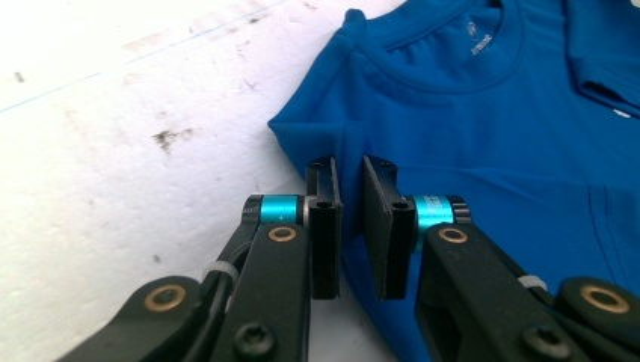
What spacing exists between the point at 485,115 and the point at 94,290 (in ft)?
0.546

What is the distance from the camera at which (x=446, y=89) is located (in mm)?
153

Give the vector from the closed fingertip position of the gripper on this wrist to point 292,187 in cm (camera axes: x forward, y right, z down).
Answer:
(0.5, -2.0, 0.0)

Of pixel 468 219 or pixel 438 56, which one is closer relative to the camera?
pixel 468 219

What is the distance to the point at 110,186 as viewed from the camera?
10.8cm

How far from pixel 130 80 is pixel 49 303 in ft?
0.274

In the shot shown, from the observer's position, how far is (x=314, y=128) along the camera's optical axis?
104 millimetres

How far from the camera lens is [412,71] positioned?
0.496ft

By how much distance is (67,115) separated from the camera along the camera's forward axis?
4.61 inches

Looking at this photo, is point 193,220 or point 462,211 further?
point 193,220

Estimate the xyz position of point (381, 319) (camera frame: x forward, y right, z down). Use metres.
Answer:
(0.097, 0.018, 0.041)

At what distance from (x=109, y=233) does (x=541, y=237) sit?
156 millimetres

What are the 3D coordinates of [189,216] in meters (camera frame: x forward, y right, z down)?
(0.109, -0.043, 0.012)

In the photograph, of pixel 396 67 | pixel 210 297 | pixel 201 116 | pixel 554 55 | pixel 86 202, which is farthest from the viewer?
pixel 554 55

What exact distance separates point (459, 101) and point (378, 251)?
10.0 centimetres

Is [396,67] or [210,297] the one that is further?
[396,67]

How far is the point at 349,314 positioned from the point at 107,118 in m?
0.110

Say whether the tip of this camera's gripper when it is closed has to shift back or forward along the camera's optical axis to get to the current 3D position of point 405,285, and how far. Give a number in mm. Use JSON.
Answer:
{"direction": "back", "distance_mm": 27}

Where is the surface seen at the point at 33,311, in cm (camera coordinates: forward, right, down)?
(8.9, -7.8, 3.6)

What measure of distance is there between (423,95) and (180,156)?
10.6 centimetres

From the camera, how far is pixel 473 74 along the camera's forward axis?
0.163 meters

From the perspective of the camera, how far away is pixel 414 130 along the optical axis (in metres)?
0.141

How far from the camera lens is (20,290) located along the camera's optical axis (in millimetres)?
90

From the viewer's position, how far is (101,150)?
0.373ft

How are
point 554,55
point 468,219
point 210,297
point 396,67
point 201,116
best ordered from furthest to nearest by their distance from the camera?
point 554,55, point 396,67, point 201,116, point 468,219, point 210,297

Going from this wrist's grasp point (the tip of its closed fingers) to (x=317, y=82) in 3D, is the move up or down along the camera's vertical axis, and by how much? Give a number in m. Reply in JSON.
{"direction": "up", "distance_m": 0.043}

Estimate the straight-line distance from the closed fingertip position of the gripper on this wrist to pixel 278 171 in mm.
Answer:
27
